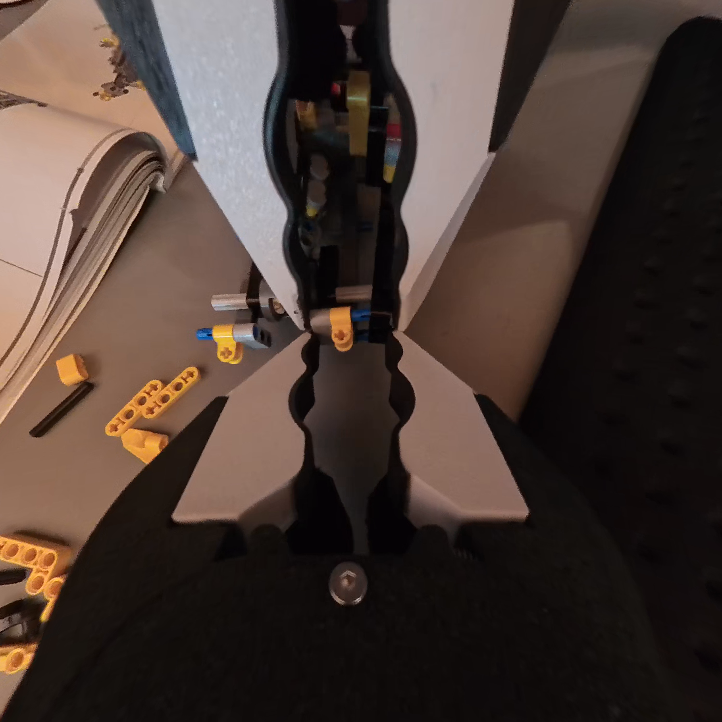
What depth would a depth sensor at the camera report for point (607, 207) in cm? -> 19.4
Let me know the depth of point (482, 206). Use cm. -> 20.2
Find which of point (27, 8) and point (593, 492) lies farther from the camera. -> point (27, 8)
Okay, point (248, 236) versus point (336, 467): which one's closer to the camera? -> point (248, 236)
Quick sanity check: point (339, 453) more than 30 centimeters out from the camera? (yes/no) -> no
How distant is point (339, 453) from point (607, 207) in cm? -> 21.3
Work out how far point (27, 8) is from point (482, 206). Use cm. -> 41.2
